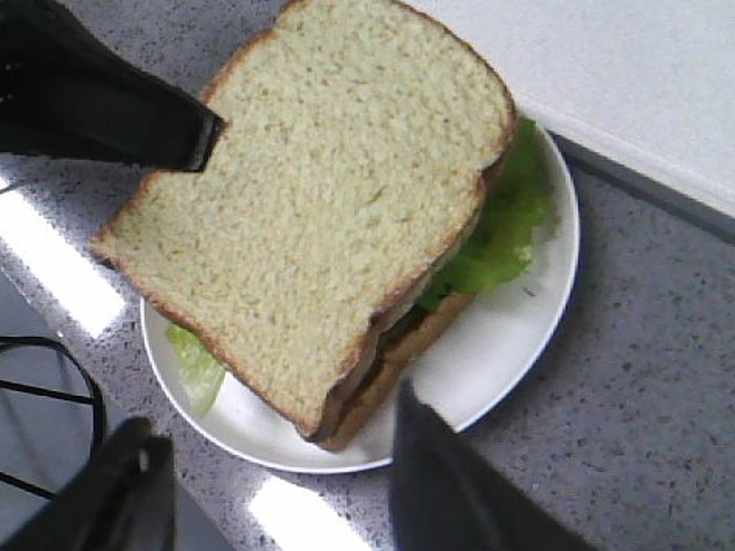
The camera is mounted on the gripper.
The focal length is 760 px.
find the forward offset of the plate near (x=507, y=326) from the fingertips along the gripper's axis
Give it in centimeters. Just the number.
15.5
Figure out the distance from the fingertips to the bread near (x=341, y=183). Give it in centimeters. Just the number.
17.3
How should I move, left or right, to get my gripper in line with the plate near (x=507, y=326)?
right
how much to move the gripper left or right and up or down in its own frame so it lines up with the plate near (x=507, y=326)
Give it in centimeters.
right 8.5, down 5.0
